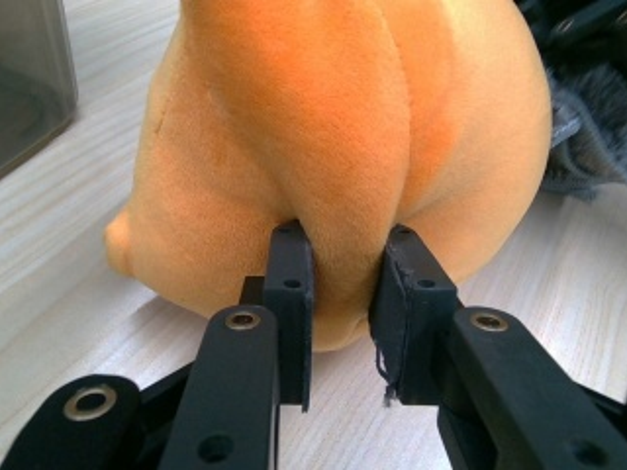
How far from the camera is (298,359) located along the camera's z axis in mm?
78

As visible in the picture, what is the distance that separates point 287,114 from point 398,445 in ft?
0.384

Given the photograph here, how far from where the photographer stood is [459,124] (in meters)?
0.105

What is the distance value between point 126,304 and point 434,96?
12.6cm

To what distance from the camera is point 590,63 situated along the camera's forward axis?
0.155 metres

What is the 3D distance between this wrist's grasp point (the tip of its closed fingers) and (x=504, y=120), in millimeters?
59

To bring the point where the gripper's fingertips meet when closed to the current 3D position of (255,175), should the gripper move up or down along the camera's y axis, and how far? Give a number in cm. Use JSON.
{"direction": "up", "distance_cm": 2.0}

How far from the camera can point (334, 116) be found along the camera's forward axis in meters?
0.079

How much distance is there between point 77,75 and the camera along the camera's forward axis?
0.747 feet

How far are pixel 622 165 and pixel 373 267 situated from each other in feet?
0.573

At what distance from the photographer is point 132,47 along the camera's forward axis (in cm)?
25.2

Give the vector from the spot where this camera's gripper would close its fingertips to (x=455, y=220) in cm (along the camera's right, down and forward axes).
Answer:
(3.1, -1.0, 0.2)

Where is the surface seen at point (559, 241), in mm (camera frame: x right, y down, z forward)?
(123, 3, 215)

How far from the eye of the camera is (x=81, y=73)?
0.751 ft

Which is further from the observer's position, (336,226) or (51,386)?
(51,386)

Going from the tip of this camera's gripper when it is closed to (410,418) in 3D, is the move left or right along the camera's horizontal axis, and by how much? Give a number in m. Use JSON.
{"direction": "right", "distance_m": 0.026}

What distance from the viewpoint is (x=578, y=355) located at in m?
0.176

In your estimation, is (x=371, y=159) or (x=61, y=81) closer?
(x=371, y=159)

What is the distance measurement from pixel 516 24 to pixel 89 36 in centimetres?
24.7

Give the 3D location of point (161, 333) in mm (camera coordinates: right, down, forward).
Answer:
(-55, 36, 151)

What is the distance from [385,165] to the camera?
0.273 feet

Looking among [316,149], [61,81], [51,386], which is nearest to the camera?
[316,149]

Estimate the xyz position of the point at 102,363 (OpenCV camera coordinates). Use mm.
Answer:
(-71, 43, 141)

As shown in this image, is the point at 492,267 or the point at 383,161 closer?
the point at 383,161

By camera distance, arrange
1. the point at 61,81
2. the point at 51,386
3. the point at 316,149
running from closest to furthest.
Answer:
the point at 316,149 → the point at 51,386 → the point at 61,81

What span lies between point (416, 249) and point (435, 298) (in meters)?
0.019

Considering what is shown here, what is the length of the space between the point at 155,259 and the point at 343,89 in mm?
69
